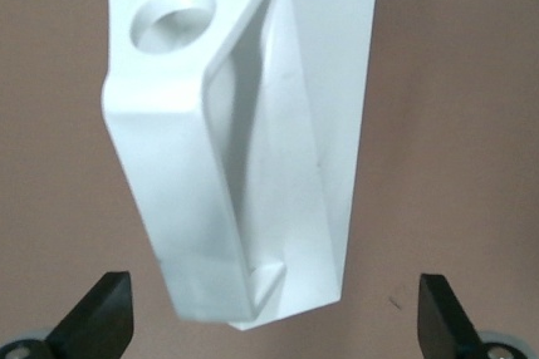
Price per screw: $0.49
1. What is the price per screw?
$0.49
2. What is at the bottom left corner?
It is a black gripper finger.
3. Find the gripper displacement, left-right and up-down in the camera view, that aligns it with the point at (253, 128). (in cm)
Left: 0.1 cm; up: 6.5 cm.
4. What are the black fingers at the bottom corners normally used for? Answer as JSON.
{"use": "gripping objects"}
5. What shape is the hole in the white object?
The hole is round.
